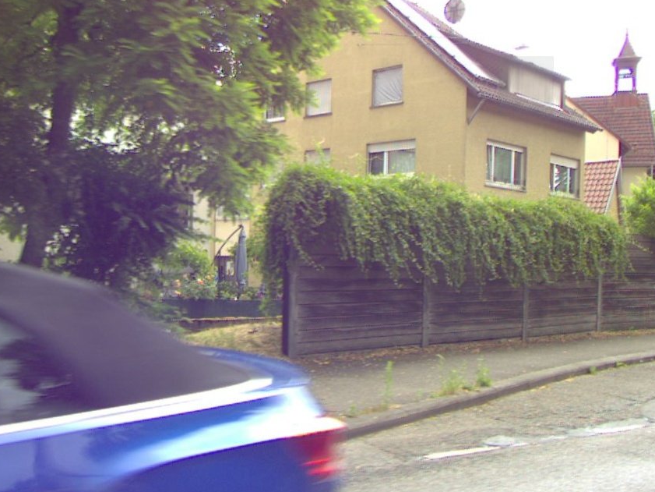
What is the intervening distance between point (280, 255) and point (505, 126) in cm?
1969

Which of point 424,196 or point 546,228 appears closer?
point 424,196

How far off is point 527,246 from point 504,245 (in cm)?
74

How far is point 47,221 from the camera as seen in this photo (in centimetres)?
762

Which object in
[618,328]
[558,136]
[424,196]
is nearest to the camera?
[424,196]

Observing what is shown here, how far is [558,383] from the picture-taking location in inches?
403

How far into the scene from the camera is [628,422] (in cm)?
838

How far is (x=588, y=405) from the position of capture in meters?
9.19

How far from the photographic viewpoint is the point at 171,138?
9.36 metres

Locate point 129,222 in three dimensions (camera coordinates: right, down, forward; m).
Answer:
(-2.16, -0.25, 8.18)

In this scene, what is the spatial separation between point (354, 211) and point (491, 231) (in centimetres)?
354

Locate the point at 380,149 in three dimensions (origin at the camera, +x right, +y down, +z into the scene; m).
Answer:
(1.73, -3.27, 28.17)

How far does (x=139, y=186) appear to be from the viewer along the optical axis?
9015mm

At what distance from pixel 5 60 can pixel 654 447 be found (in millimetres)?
6254

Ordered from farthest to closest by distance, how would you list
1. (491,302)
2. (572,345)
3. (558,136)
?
(558,136)
(491,302)
(572,345)

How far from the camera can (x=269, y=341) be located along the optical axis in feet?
7.51

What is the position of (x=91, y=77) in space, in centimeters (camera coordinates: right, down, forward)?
(-164, -114, 520)

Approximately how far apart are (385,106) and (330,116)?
93.2 inches

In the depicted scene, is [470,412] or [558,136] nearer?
[470,412]

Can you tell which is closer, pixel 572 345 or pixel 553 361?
pixel 553 361

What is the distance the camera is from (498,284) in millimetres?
14620

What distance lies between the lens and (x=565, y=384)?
1015cm

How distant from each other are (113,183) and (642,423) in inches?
241
